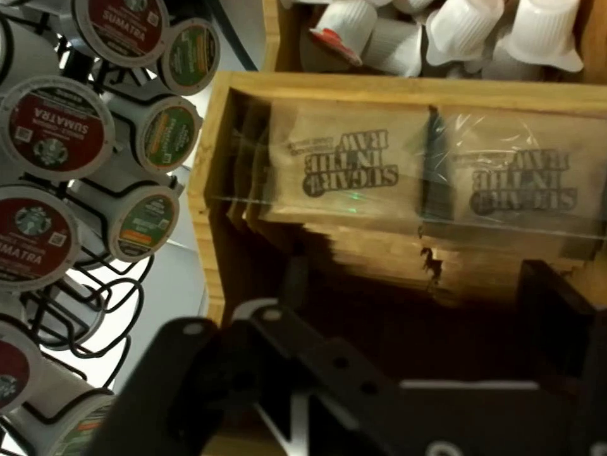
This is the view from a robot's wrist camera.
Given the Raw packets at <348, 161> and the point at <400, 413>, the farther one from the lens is the Raw packets at <348, 161>.
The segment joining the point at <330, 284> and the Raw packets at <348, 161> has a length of 11.1 cm.
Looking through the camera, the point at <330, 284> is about 27.1 cm away.
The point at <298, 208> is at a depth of 17.8 cm.
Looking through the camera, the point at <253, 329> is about 11.5 cm away.
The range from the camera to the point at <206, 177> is 16.9 cm.
